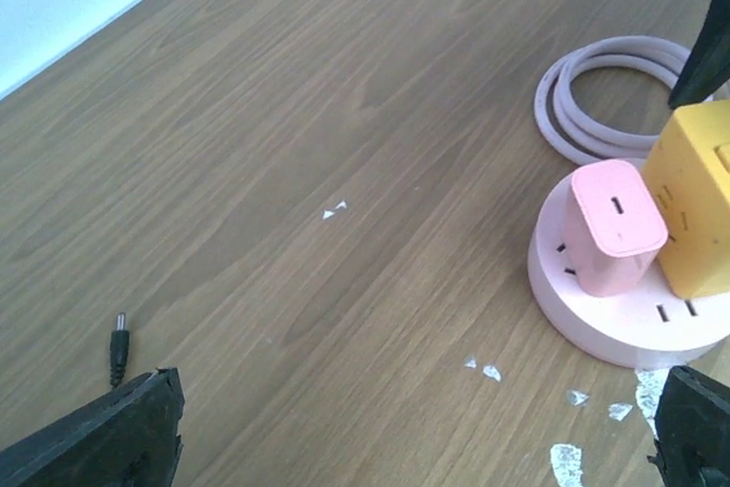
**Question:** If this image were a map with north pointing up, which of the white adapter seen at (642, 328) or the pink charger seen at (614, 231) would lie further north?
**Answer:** the pink charger

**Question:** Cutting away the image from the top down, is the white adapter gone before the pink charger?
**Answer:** no

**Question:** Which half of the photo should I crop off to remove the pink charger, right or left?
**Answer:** right

